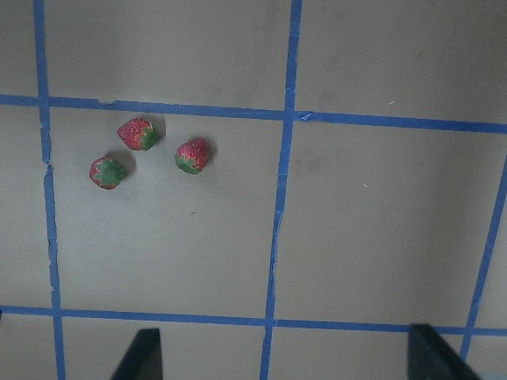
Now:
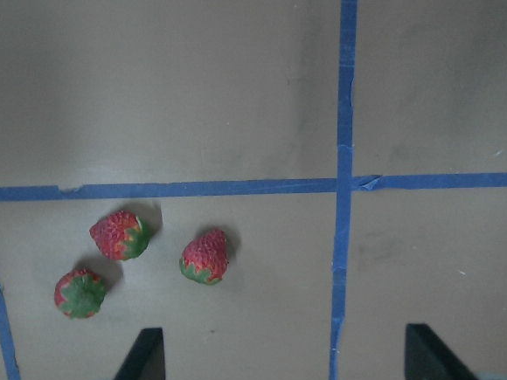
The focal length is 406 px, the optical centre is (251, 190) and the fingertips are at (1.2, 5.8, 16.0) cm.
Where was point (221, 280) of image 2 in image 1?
[201, 171]
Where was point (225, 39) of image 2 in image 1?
[216, 11]
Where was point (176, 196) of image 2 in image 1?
[176, 114]
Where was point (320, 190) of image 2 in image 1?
[272, 118]
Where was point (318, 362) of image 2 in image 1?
[264, 242]
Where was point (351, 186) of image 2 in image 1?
[293, 117]
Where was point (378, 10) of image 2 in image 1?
[315, 0]
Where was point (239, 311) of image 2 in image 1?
[212, 199]
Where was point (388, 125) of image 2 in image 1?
[319, 77]
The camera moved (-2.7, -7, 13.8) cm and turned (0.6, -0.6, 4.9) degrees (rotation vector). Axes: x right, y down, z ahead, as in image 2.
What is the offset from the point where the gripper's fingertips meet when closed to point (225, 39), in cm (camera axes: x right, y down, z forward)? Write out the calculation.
Match in image 1: (216, 11)
Lens distortion: small
Corrected for the turn = (216, 11) rotated by (-0.6, 0.6, -4.9) degrees = (206, 20)
Parallax in x = 206 − 225 = -19 px
Pixels from centre = 206 − 251 = -45 px
Depth = (focal length × move right − pixels from centre × move ahead) / parallax = (406 × (-2.7) − (-45) × 13.8) / (-19) = (-1096.2 − (-621)) / (-19) = -475.2 / (-19) = 25.0 cm
Right of the camera = (x − centre x) × depth / focal length = (225 − 251) × 25.0 / 406 = -1.6 cm
Down from the camera = (y − centre y) × depth / focal length = (39 − 190) × 25.0 / 406 = -9.3 cm
From the fingertips = (right, down, depth) − fingertips = (-1.6, -9.3, 25.0) − (1.2, 5.8, 16.0) = (-2.8, -15.1, 9.0) cm
Between the fingers? no
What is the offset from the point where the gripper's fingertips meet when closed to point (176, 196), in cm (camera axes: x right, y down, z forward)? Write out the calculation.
Match in image 1: (176, 114)
Lens distortion: small
Corrected for the turn = (176, 114) rotated by (-0.6, 0.6, -4.9) degrees = (175, 125)
Parallax in y = 125 − 196 = -71 px
Pixels from centre = 125 − 190 = -65 px
Depth = (focal length × move down − pixels from centre × move ahead) / parallax = (406 × (-7) − (-65) × 13.8) / (-71) = (-2842 − (-897)) / (-71) = -1945 / (-71) = 27.4 cm
Right of the camera = (x − centre x) × depth / focal length = (176 − 251) × 27.4 / 406 = -5.1 cm
Down from the camera = (y − centre y) × depth / focal length = (196 − 190) × 27.4 / 406 = 0.4 cm
From the fingertips = (right, down, depth) − fingertips = (-5.1, 0.4, 27.4) − (1.2, 5.8, 16.0) = (-6.3, -5.4, 11.4) cm
Between the fingers? no
